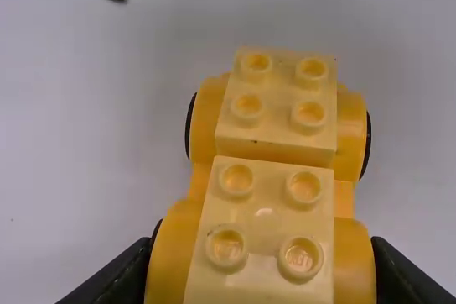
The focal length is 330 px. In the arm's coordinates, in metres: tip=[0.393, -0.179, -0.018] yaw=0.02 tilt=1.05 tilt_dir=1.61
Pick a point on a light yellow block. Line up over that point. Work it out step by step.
Light yellow block: at (261, 275)
Where the gripper would land: (256, 257)
Error right in the picture ~ 0.002 m
Error up in the picture ~ -0.010 m
Picture right, in the arm's axes = (cos(yaw), sin(yaw)) = (cos(0.02), sin(0.02)) = (1.000, 0.020)
Picture up, in the arm's axes = (-sin(yaw), cos(yaw)) = (-0.020, 1.000)
Move = error right * picture right + error up * picture up = 0.002 * (1.000, 0.020) + (-0.010) * (-0.020, 1.000) = (0.002, -0.010) m
New position = tip + move = (0.393, -0.179) + (0.002, -0.010) = (0.395, -0.189) m
Distance to move = sqrt(0.002**2 + (-0.010)**2) = 0.010 m
Lined up before moving (within 0.02 m)? 0.010 < 0.02, so yes
